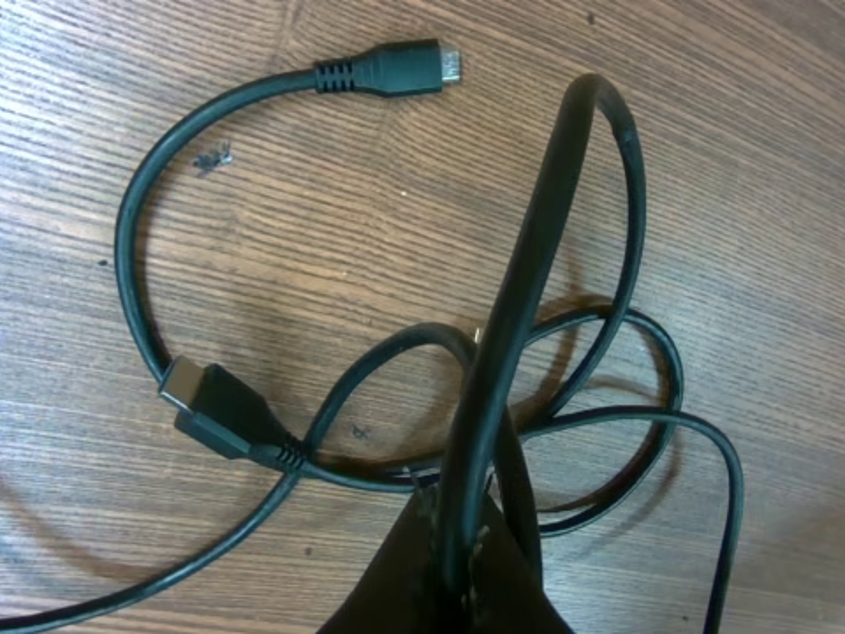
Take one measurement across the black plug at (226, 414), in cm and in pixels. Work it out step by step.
Actual size ≈ 5.4 cm
Edges: (164, 375), (302, 462)
Size in pixels = √((302 − 164)² + (462 − 375)²) = 163 px
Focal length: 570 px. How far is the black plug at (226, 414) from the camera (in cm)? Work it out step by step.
Distance from the camera = focal length × actual size ÷ size in pixels = 570 × 5.4 ÷ 163 = 18.9 cm
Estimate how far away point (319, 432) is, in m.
0.202
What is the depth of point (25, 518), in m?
0.184
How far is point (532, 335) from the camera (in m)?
0.216
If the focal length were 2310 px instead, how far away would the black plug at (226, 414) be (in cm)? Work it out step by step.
Distance from the camera = focal length × actual size ÷ size in pixels = 2310 × 5.4 ÷ 163 = 76.5 cm
